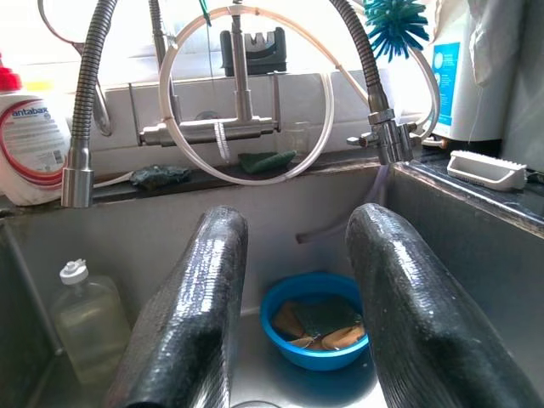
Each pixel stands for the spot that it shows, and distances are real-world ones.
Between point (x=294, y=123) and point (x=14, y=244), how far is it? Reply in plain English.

It comes to 39.3 cm.

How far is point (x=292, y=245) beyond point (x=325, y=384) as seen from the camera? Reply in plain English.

Just about 10.5 cm.

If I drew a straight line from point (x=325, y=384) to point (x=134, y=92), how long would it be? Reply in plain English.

About 43.4 cm, straight-line.

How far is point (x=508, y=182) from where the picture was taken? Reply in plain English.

Somewhere near 33.8 cm.

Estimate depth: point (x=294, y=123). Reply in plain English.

48.2 cm.

